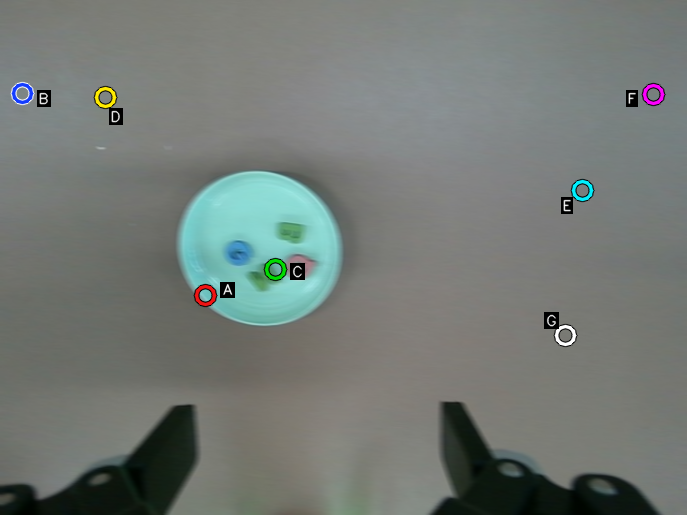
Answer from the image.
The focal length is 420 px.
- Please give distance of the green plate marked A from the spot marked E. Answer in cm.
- My estimate is 49.2cm.
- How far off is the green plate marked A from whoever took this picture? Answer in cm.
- About 53.0cm from the camera.
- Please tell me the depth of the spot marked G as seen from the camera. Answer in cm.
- Roughly 57.3cm from the viewpoint.
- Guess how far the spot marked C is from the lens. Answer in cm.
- Close to 54.0cm.
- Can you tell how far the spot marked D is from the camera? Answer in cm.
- The spot marked D sits about 48.2cm away.
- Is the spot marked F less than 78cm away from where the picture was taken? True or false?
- true
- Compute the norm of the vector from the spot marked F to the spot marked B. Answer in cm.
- Looks like 73.8cm.
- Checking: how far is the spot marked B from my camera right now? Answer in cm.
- 48.0cm, roughly.
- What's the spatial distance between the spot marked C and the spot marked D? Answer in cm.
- Approximately 28.4cm.
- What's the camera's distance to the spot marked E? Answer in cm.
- Estimated at 51.4cm.
